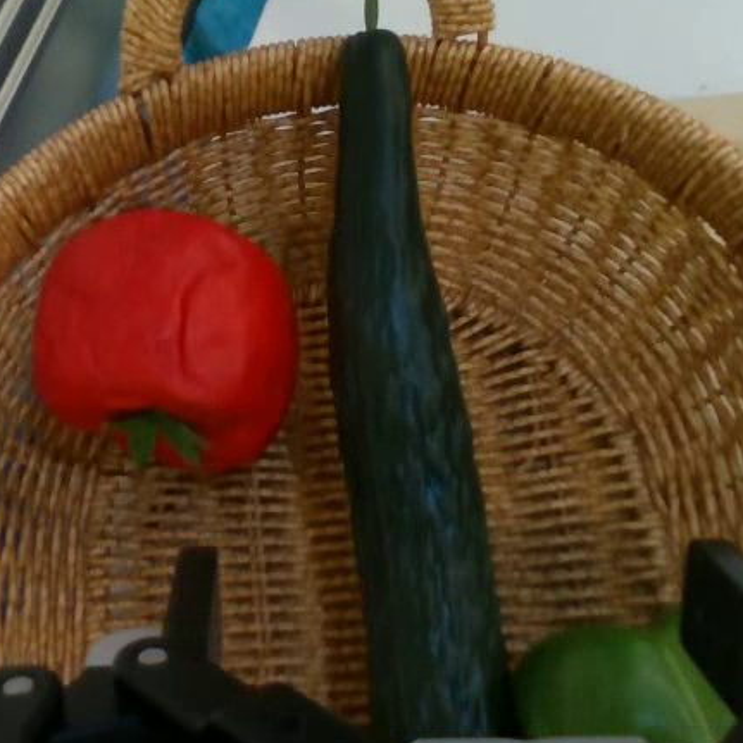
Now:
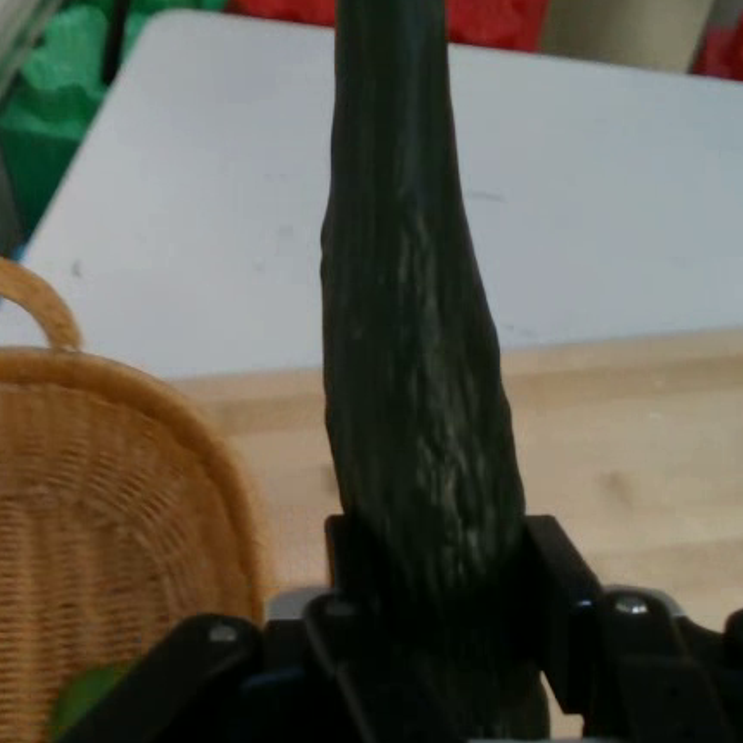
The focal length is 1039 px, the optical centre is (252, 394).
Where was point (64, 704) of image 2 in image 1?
[548, 685]
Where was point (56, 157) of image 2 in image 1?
out of view
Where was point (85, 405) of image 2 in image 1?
[482, 143]
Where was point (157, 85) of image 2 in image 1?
out of view
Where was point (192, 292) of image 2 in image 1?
out of view
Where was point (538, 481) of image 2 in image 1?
out of view
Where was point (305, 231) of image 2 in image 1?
out of view
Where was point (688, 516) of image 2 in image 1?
out of view
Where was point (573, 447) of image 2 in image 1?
out of view
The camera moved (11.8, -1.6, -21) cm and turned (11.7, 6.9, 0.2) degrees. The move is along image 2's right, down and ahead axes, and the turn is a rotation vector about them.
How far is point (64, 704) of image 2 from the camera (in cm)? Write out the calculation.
In image 1: (548, 685)
Lens distortion: small
With the camera's turn undone = (548, 685) rotated by (-11.7, -6.9, -0.2) degrees = (436, 918)
Disparity in x = 436 - 64 = 372 px
Pixels from centre = 436 - 252 = 184 px
Depth = (focal length × move right - pixels from centre × move ahead) / disparity = (1039 × 11.8 - 184 × (-21)) / 372 = (12260.2 - (-3864)) / 372 = 16124.2 / 372 = 43.3 cm
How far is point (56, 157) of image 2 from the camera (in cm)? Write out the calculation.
In image 1: out of view, so can't triangulate
Estimated depth ≈ 93.5 cm
